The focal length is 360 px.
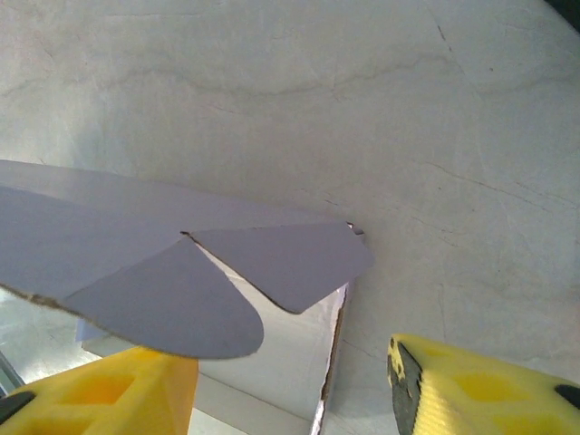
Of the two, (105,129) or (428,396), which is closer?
(428,396)

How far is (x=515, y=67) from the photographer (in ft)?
0.611

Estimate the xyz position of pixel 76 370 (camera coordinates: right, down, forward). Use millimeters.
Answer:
(-43, 31, 72)

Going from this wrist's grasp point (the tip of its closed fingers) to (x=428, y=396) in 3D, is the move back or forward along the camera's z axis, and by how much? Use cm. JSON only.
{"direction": "back", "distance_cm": 2.4}

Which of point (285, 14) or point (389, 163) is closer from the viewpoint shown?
point (389, 163)

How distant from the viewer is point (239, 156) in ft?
0.842

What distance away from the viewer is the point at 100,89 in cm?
31.5

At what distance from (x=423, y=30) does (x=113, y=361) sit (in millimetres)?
223

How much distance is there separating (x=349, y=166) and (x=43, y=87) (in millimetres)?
321

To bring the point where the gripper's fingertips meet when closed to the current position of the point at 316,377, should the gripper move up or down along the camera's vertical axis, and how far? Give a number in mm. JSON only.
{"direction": "down", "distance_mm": 70}

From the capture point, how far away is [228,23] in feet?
0.849

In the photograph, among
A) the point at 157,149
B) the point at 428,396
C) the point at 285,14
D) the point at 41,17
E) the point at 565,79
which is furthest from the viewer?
the point at 41,17

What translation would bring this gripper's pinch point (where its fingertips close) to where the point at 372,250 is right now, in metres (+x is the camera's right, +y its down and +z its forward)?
(0.052, -0.016, 0.126)

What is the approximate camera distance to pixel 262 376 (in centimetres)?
25.2

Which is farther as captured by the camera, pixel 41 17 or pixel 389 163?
pixel 41 17

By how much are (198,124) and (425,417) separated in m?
0.249

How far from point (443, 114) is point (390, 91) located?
3.4 centimetres

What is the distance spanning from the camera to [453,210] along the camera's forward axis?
0.656 feet

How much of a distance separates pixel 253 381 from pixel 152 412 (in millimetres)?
205

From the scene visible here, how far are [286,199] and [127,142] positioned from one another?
0.517ft

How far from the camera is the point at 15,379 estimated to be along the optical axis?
0.373 metres

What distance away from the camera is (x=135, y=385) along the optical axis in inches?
2.64

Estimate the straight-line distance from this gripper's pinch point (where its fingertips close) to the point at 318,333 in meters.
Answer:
0.149

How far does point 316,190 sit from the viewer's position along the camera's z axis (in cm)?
23.3

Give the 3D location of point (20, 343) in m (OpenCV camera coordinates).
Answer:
(-0.278, 0.130, 0.370)

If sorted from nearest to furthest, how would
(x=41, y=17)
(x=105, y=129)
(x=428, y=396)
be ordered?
(x=428, y=396)
(x=105, y=129)
(x=41, y=17)

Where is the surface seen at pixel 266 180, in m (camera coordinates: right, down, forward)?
(-0.013, -0.026, 0.248)
